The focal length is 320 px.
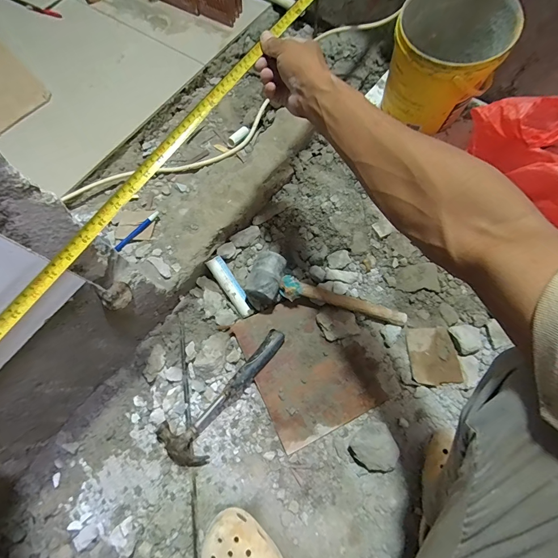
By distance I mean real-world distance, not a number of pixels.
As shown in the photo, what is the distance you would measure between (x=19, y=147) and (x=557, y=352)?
97.8cm

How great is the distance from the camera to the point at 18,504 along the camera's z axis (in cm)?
54.6

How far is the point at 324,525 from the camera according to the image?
1.693ft

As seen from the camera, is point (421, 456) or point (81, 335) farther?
point (421, 456)

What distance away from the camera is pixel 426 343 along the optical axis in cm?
63.0

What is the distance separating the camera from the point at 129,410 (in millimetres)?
580

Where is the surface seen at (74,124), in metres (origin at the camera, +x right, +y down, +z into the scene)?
(-0.482, -0.365, 0.732)

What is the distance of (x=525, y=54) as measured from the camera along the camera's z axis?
61.6 cm

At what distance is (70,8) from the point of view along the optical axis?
0.861 m

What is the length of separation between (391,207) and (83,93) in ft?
2.667

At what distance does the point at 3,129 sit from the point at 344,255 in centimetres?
83.8

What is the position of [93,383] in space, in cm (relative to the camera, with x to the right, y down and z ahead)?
(-33.0, 18.3, 56.8)

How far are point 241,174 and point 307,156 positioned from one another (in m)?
0.168

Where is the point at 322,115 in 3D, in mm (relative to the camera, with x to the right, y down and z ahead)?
(50, -191, 374)

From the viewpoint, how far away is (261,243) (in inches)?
27.27

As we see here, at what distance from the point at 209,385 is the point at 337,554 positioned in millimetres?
319

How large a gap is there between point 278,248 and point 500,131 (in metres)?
0.422

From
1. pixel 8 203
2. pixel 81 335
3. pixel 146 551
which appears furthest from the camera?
pixel 146 551

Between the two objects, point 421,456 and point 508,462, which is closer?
point 508,462

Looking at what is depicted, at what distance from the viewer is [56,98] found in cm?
74.7

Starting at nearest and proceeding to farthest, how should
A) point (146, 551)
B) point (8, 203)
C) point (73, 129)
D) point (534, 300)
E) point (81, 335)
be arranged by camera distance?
1. point (534, 300)
2. point (8, 203)
3. point (81, 335)
4. point (146, 551)
5. point (73, 129)

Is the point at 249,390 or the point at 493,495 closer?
the point at 493,495

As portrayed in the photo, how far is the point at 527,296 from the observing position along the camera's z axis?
0.723 ft
